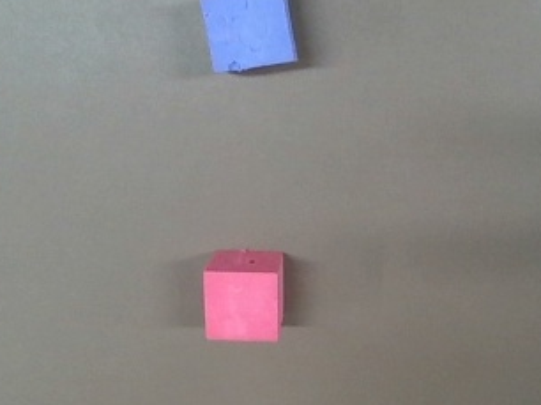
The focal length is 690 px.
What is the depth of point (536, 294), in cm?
61.1
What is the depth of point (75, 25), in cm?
56.4
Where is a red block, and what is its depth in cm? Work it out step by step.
Location: (243, 296)
Opposite edges: (243, 250), (243, 340)
Apparent span = 340 − 250 = 90 px
Actual span ≈ 7.7 cm
Depth = focal length × actual span ÷ apparent span = 690 × 7.7 ÷ 90 = 59.0 cm
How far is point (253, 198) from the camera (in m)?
0.595
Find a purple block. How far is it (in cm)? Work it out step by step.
Location: (246, 25)
Opposite edges: (205, 35), (290, 21)
Apparent span = √((290 − 205)² + (35 − 21)²) = 86 px
Actual span ≈ 6.4 cm
Depth = focal length × actual span ÷ apparent span = 690 × 6.4 ÷ 86 = 51.3 cm
